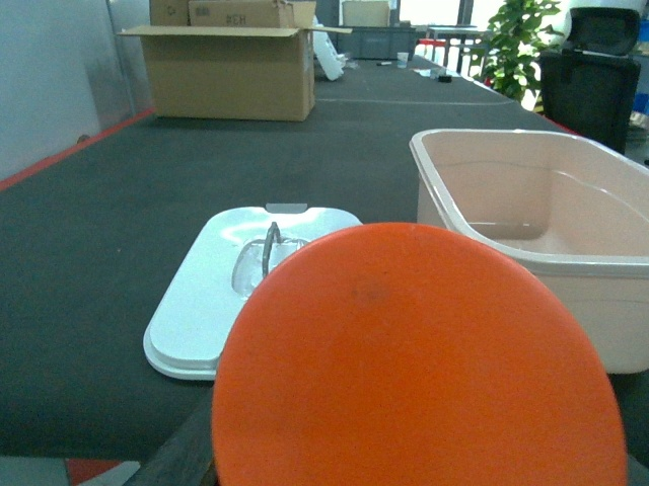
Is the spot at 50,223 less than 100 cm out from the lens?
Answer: yes
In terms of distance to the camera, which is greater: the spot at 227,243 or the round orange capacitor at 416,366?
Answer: the spot at 227,243
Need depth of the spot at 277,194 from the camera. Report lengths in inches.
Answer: roughly 29.3 in
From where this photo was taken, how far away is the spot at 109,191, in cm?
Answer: roughly 74.1 cm
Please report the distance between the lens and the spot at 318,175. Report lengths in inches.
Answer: roughly 32.6 in
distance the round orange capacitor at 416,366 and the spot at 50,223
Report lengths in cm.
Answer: roughly 73.0 cm
